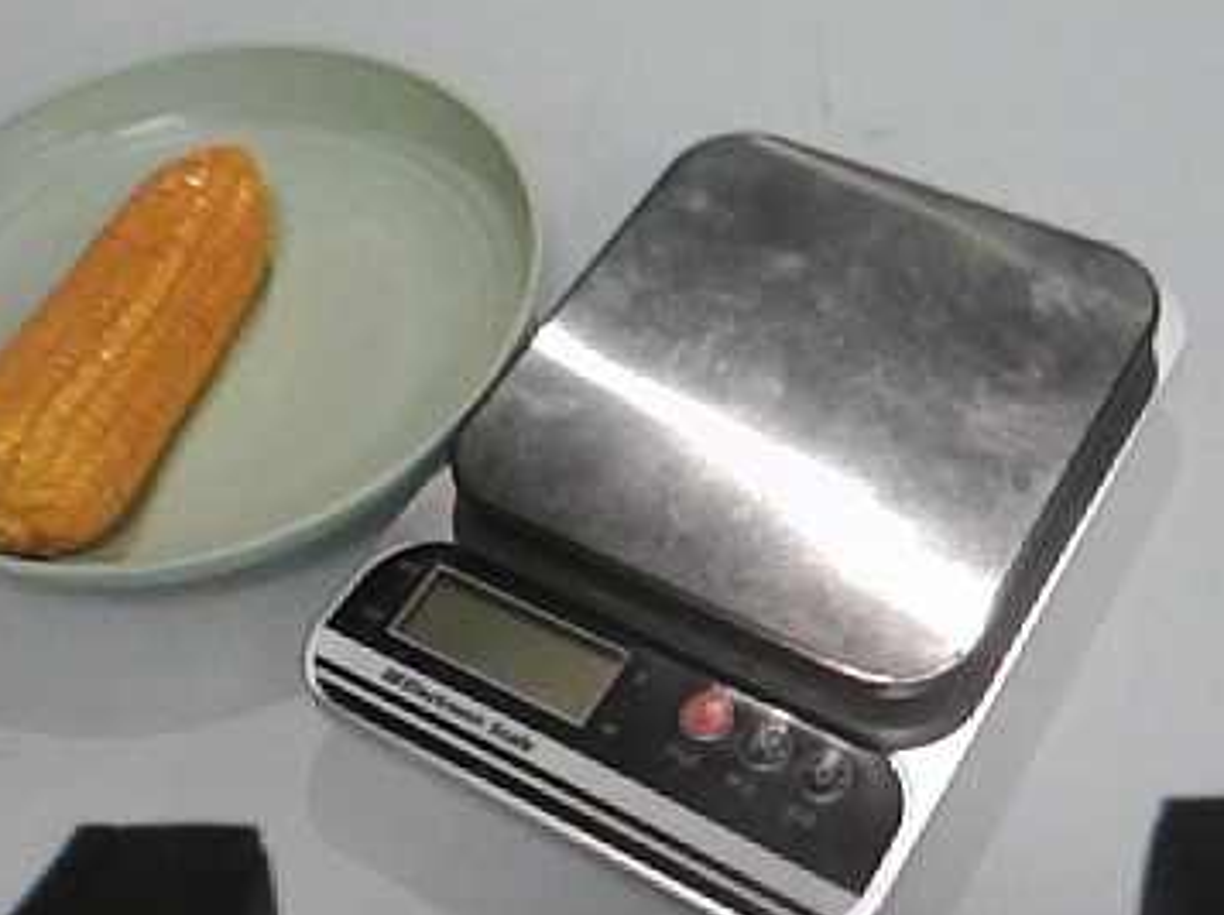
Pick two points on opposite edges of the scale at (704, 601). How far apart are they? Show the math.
True span ≈ 14.1 cm
Edges: (511, 365), (1024, 641)
Span in the image = √((1024 - 511)² + (641 - 365)²) = 583 px
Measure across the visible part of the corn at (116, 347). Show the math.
True span ≈ 4.4 cm
Edges: (52, 296), (191, 407)
Span in the image = √((191 - 52)² + (407 - 296)²) = 178 px
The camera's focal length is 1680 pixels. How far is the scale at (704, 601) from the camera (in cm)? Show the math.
Depth = focal length × true span / span in the image = 1680 × 14.1 / 583 = 40.6 cm
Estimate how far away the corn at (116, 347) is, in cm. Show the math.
Depth = focal length × true span / span in the image = 1680 × 4.4 / 178 = 41.5 cm
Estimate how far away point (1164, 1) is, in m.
0.547
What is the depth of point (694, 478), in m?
0.392
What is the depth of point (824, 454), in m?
0.393
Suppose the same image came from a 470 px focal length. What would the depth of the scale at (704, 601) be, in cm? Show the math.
Depth = focal length × true span / span in the image = 470 × 14.1 / 583 = 11.4 cm
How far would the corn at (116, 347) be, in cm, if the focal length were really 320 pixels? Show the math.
Depth = focal length × true span / span in the image = 320 × 4.4 / 178 = 7.9 cm
